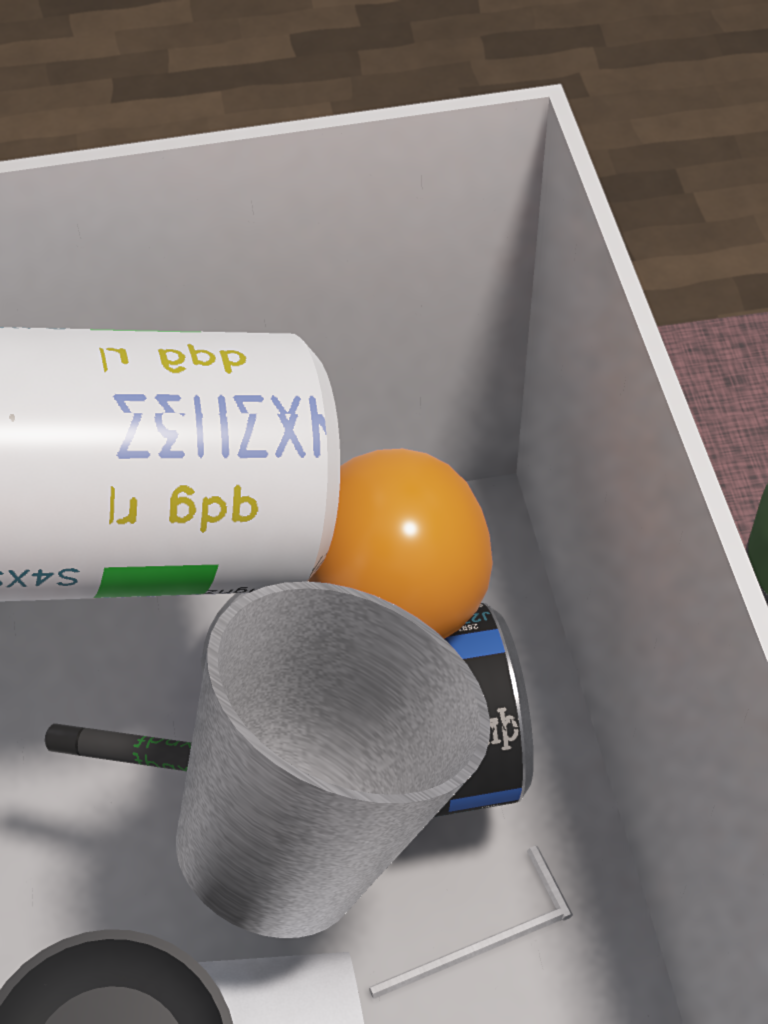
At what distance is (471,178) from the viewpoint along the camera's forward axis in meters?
0.580

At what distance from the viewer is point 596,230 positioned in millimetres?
523

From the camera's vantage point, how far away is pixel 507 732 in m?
0.550

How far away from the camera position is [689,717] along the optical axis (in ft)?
1.663

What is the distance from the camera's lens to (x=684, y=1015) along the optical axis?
0.579 m

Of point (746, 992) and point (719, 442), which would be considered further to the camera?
point (719, 442)

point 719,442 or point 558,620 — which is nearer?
point 558,620

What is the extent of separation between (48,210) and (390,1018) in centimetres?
31.6

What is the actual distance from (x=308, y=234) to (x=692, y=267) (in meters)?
1.399

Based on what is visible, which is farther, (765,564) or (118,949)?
(765,564)

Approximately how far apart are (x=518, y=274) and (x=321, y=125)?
11.4 centimetres

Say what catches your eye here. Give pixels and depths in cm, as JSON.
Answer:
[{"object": "cup", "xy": [338, 725], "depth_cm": 50.7}]

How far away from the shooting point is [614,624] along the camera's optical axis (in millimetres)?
588

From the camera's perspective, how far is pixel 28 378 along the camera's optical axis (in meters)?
0.467

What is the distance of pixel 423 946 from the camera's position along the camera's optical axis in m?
0.601

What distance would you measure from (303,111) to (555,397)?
1.553m

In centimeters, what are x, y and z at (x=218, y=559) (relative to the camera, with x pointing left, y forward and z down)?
(5.1, 49.1, 1.5)

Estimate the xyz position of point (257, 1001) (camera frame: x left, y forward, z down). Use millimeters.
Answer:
(41, 513, 158)
